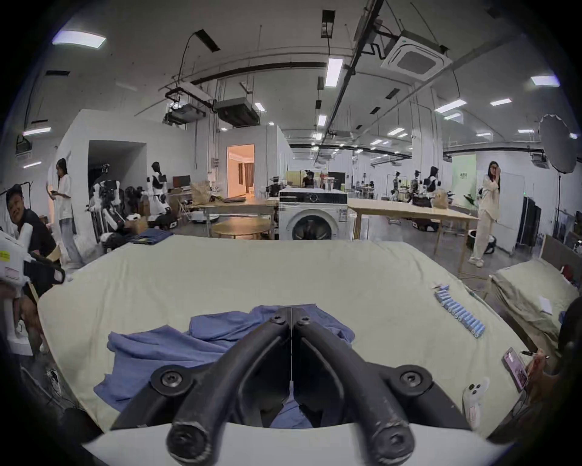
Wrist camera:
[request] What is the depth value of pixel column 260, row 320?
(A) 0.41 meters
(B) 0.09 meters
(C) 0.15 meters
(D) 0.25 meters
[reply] A
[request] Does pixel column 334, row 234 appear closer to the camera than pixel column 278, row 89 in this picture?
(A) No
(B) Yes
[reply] B
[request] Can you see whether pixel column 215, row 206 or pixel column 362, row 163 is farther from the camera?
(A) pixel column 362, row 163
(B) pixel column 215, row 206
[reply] A
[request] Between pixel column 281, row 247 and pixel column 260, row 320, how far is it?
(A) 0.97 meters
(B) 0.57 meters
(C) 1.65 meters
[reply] B
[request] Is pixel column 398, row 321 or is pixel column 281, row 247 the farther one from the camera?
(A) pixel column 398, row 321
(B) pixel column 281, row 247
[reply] B
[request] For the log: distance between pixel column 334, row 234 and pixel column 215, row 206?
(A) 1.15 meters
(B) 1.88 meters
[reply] A
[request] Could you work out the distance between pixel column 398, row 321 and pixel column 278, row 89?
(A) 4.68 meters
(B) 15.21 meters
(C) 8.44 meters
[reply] C
